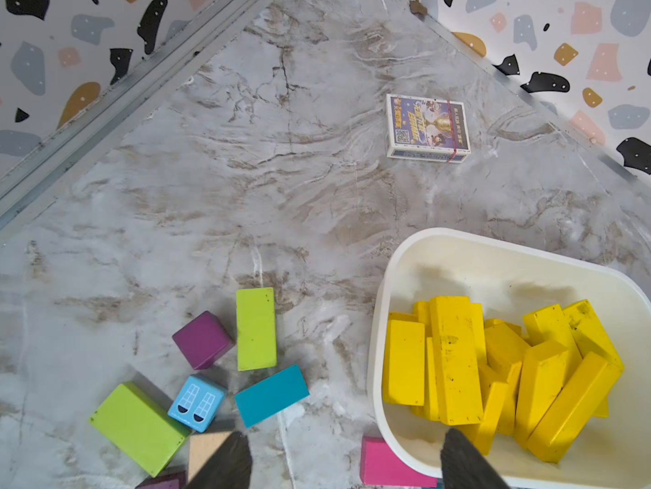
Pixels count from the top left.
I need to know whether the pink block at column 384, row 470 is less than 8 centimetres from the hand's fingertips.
no
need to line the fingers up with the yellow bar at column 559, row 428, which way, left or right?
right
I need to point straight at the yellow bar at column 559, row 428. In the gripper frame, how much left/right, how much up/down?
right 16.8 centimetres, then down 12.6 centimetres
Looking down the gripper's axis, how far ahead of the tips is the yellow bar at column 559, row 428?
10.3 centimetres
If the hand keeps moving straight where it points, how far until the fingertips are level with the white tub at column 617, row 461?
9.4 centimetres
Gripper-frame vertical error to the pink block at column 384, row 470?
down 14.8 centimetres
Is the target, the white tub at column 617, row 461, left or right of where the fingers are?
right
